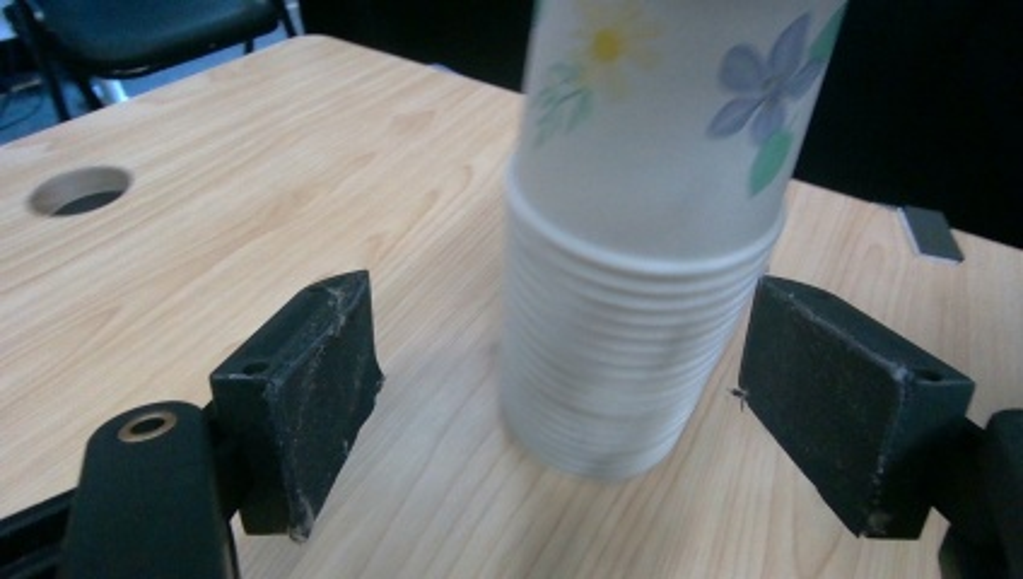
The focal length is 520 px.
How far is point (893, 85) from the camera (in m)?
0.839
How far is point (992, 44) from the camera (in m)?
0.761
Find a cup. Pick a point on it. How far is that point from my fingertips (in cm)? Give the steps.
Where the fingertips would meet: pixel (559, 320), depth ≈ 11.2 cm
Cup: pixel (671, 83), depth ≈ 9.5 cm
Forward = object depth − fingertip depth = 9.5 − 11.2 = -1.7 cm
Right of the fingertips ≈ 1.9 cm
Down from the fingertips ≈ -4.4 cm
Straight-line distance = √(forward² + right² + down²) = √((-1.7)² + 1.9² + (-4.4)²) = 5.1 cm
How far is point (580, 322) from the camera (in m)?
0.133
